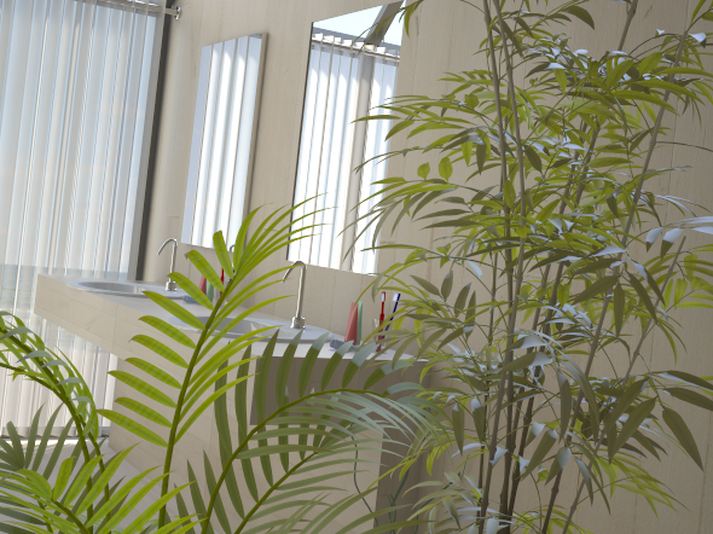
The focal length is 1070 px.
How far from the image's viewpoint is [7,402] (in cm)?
495

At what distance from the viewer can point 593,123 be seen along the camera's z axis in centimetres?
168

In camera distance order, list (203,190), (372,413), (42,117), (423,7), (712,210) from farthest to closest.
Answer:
(42,117), (203,190), (423,7), (372,413), (712,210)

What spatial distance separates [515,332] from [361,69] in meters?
1.94

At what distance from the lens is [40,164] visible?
16.0ft

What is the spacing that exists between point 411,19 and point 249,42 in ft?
3.95

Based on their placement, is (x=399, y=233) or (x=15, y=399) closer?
(x=399, y=233)

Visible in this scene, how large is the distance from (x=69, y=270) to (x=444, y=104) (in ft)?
12.3

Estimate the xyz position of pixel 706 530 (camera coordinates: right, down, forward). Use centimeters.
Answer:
(69, 52, 210)

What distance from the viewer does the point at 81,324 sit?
13.7 feet

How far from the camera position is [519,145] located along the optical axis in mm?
1610

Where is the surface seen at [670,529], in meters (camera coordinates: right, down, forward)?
(0.64, 0.54, 2.18)

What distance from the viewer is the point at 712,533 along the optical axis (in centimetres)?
209

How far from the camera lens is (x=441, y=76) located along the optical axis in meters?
3.06

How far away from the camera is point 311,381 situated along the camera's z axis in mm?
2818

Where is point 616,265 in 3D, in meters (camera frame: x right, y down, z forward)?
(0.37, 0.00, 1.50)

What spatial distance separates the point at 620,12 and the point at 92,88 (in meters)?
3.15

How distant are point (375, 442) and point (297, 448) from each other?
157 centimetres

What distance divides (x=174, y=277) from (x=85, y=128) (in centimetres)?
396

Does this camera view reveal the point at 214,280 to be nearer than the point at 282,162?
Yes

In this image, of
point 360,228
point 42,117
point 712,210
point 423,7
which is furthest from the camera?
point 42,117

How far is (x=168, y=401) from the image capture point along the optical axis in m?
1.37

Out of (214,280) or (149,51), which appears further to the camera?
(149,51)
